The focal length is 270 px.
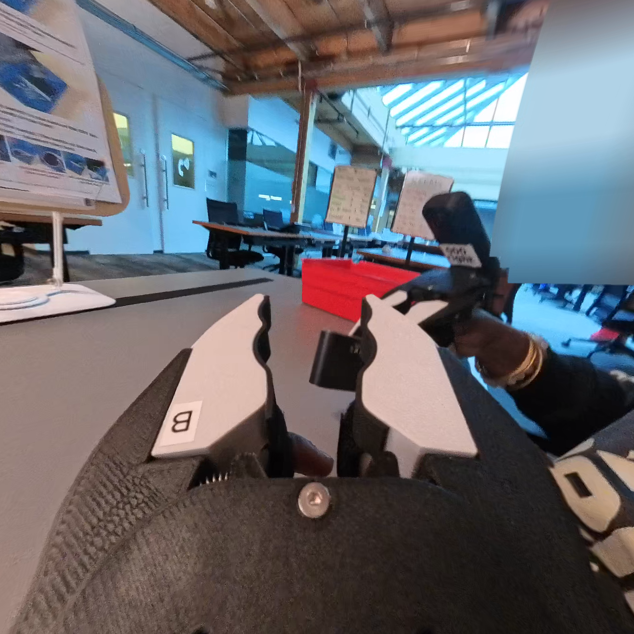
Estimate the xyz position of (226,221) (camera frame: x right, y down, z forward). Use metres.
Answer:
(-1.069, -1.124, 3.137)

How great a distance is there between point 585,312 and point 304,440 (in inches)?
237.25

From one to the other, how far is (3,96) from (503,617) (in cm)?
61.9

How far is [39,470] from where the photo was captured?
174 mm

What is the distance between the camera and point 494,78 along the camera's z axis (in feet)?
10.942

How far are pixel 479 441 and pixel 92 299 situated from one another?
1.906 ft

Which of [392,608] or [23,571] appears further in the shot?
[23,571]

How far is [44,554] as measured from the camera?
12.3 centimetres

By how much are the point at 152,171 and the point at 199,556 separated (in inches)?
219.55

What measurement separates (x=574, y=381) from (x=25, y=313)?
706 mm

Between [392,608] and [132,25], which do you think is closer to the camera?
[392,608]

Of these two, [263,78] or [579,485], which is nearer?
[579,485]

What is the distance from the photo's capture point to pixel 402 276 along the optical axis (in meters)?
0.655

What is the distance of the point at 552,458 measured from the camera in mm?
278

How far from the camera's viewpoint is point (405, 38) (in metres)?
3.500

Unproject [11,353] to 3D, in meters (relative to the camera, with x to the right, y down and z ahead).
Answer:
(-0.330, 0.040, 0.287)

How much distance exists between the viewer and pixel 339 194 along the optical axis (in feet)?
5.147

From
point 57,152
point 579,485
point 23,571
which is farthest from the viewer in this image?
point 57,152

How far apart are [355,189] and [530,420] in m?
1.496

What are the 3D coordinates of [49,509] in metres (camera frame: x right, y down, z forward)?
(-0.154, 0.111, 0.154)

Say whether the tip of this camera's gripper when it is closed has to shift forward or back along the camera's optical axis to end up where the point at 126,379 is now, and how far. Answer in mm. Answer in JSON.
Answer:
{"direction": "forward", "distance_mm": 130}

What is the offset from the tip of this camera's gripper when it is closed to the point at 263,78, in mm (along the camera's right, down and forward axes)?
(-925, -4080, 4416)

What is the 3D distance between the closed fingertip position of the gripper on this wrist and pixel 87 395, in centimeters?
24.7

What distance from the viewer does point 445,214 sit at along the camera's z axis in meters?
0.247

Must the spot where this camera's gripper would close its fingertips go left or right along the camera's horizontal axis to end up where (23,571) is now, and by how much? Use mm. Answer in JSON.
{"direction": "left", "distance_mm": 140}

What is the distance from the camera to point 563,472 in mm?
196

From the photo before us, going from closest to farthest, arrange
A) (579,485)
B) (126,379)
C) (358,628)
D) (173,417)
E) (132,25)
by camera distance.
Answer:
(358,628) → (173,417) → (579,485) → (126,379) → (132,25)
